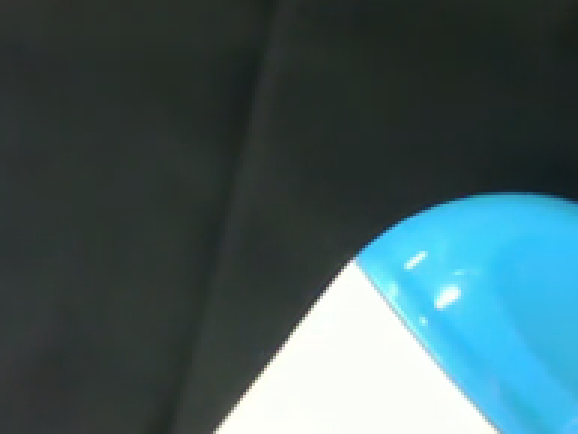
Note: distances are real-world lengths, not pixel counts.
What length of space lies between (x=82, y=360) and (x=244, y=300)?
0.122 ft

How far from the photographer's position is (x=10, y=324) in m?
0.298

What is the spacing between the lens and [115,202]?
29.8 cm

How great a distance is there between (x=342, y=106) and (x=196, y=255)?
0.151ft

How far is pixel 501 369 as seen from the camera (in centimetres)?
26.9

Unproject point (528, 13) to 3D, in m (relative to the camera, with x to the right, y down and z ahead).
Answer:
(0.053, -0.045, 0.297)

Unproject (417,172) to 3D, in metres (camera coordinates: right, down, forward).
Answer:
(0.028, -0.010, 0.297)

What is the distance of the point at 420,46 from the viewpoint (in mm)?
297

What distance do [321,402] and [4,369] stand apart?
72mm

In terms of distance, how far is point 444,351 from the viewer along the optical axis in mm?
270

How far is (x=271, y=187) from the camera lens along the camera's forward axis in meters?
0.297

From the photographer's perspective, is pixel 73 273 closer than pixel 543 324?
No

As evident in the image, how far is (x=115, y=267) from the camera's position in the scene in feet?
0.978

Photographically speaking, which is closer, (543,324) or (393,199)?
(543,324)

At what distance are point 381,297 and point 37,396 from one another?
0.262 ft

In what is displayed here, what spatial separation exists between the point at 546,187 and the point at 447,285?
4.0cm

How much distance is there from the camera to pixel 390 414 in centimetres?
27.0

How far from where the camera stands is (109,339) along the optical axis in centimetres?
29.8

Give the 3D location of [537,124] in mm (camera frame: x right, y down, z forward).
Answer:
(55, -21, 297)

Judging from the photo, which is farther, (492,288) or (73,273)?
(73,273)

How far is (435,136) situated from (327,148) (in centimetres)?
2.4
